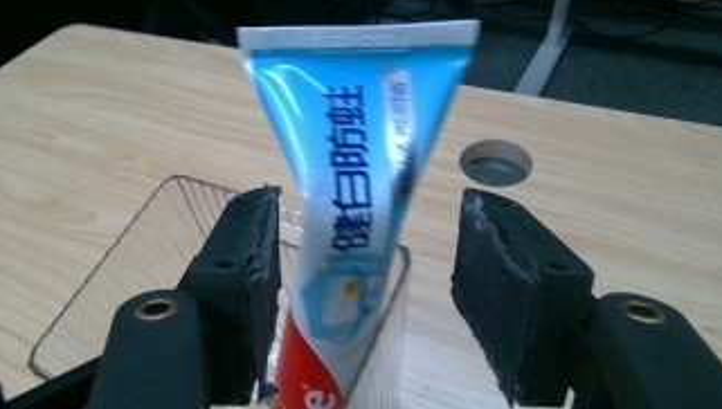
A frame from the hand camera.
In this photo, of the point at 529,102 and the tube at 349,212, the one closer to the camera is the tube at 349,212.
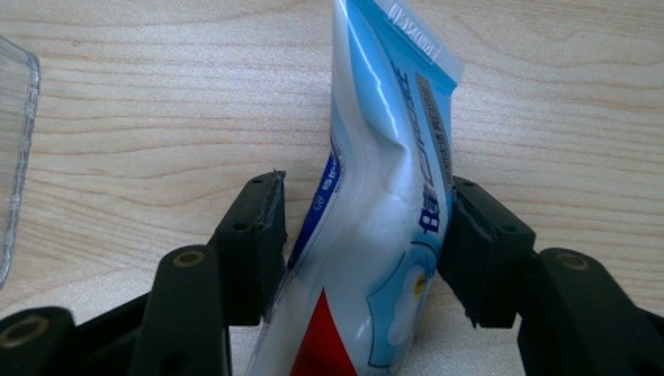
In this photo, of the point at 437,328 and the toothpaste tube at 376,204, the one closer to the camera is the toothpaste tube at 376,204.
